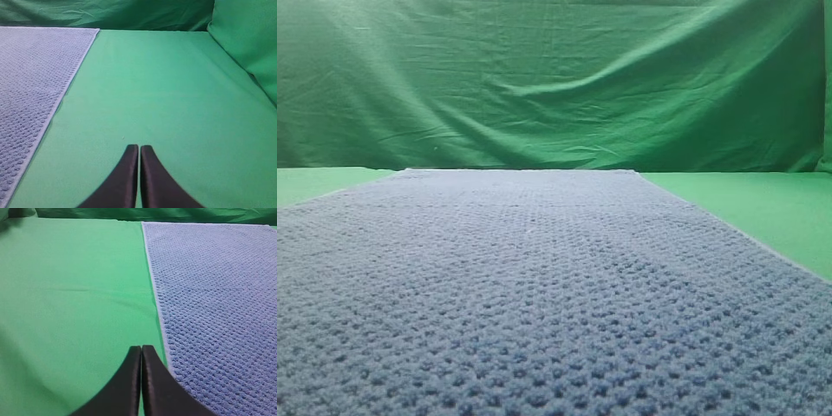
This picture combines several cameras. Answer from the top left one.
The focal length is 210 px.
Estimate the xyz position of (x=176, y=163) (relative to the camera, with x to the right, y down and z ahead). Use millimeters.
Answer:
(48, 82, 273)

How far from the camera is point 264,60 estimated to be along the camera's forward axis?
40.1cm

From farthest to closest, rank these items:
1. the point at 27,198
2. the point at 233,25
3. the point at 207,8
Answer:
the point at 207,8, the point at 233,25, the point at 27,198

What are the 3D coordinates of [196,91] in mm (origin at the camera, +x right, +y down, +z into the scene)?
(109, -13, 401)

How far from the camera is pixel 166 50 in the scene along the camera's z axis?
1.802 feet

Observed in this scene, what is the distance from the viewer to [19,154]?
278 mm

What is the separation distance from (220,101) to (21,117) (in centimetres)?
33.1

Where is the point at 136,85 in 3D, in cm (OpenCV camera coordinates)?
(-0.5, -2.5, 41.6)

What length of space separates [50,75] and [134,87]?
6.95 inches

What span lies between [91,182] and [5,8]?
0.695 meters

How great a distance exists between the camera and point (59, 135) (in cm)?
30.9

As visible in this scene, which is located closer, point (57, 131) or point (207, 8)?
point (57, 131)

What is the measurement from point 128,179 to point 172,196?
0.019 metres

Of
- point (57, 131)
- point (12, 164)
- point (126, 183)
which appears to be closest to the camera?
point (126, 183)

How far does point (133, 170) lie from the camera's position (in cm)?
8.8

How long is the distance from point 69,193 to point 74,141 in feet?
0.253

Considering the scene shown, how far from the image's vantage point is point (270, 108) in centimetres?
36.5

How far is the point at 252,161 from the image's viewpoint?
10.89 inches

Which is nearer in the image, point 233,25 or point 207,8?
point 233,25

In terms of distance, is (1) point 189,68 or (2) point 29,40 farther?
(2) point 29,40

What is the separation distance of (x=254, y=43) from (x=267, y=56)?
0.155 feet

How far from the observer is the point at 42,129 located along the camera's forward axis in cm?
31.5

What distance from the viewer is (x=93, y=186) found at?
0.246 metres
